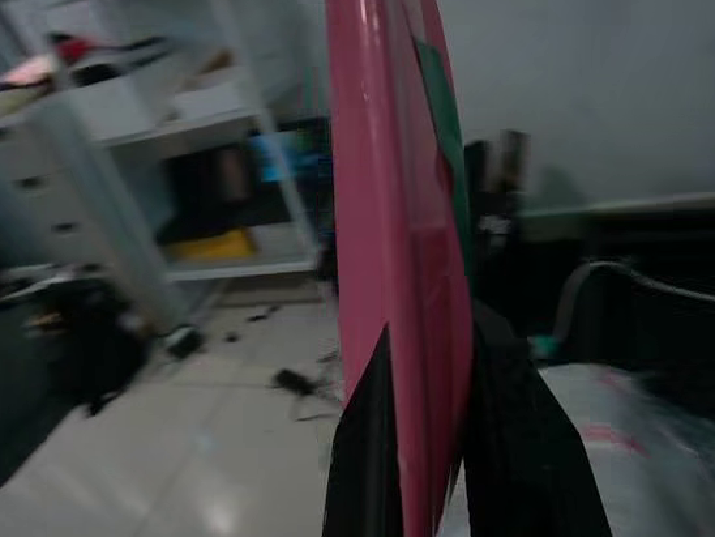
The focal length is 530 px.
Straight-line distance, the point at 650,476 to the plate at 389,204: 639 mm.
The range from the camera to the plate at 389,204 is 64 mm.
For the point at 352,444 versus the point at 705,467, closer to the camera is the point at 352,444.
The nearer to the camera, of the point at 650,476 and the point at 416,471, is the point at 416,471.
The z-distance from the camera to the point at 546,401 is 72 mm.
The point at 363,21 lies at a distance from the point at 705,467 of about 821 mm.
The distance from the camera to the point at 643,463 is 579 mm.
